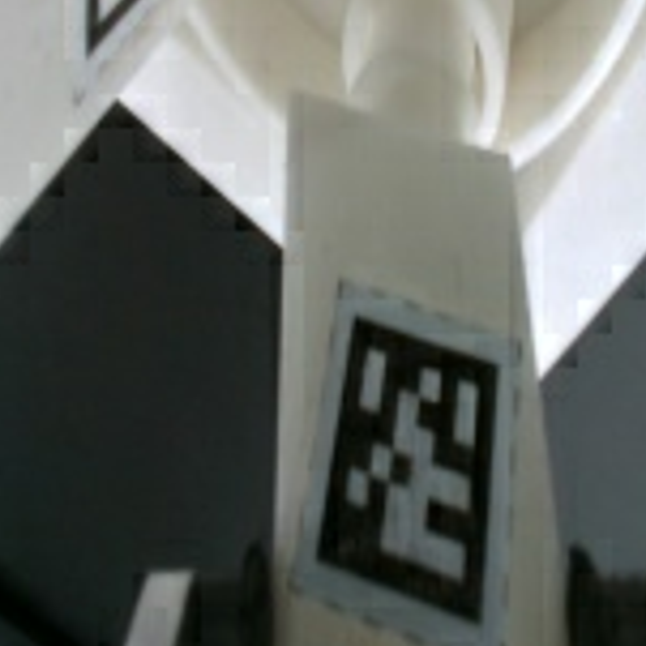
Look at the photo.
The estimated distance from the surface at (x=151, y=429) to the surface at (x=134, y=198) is 9 centimeters.
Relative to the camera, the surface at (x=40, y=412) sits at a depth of 32 centimeters.
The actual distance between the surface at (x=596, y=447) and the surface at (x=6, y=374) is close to 25 centimeters.
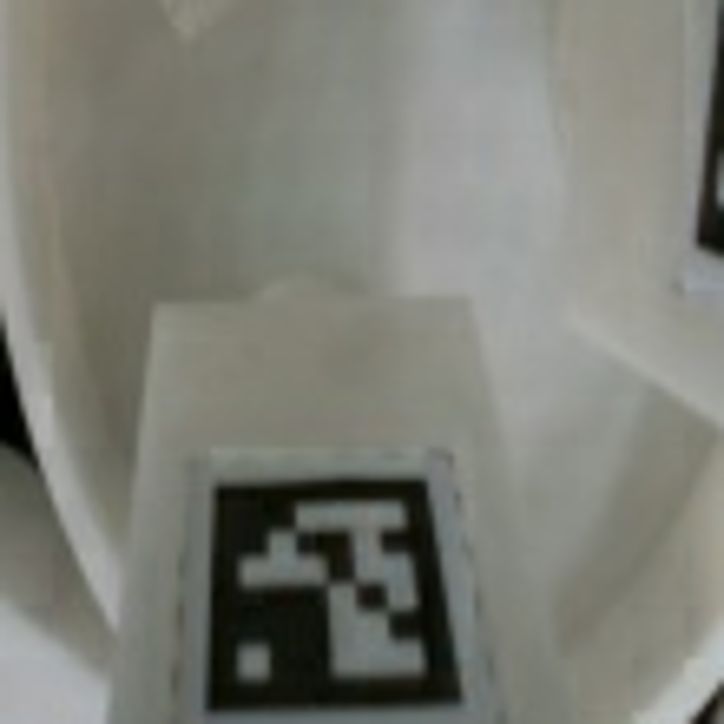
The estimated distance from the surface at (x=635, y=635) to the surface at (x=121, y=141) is 8 centimeters.
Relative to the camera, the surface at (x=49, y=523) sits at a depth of 14 centimeters.
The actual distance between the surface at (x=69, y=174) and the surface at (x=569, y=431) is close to 7 centimeters.
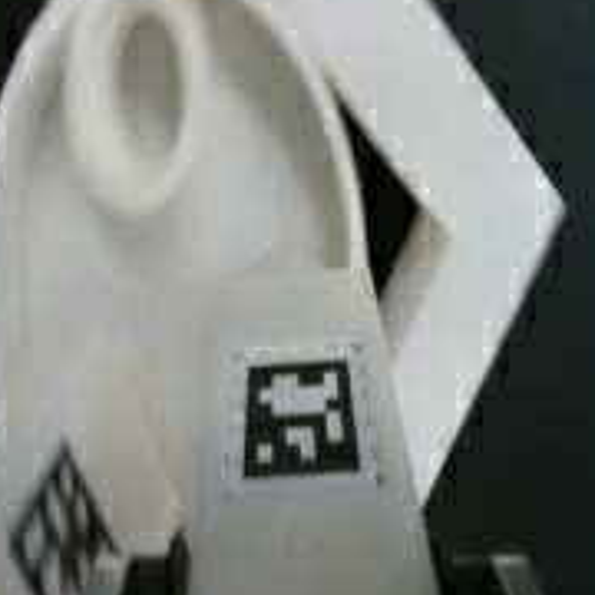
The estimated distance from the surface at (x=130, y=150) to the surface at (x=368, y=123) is 7 centimeters.
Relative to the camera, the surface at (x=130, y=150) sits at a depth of 15 centimeters.
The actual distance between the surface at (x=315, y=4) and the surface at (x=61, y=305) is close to 9 centimeters.
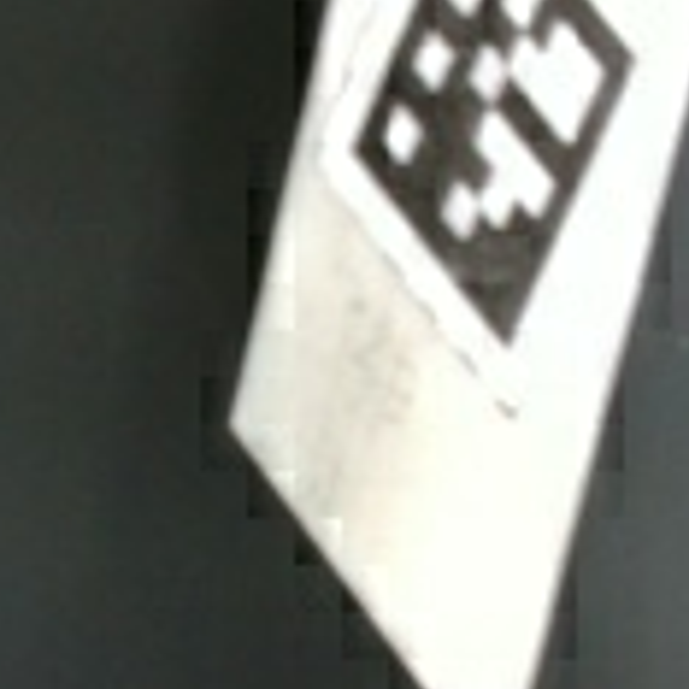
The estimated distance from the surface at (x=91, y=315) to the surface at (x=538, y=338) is 7 centimeters.
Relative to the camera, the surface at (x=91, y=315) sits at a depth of 13 centimeters.
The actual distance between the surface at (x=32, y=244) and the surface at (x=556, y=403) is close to 8 centimeters.
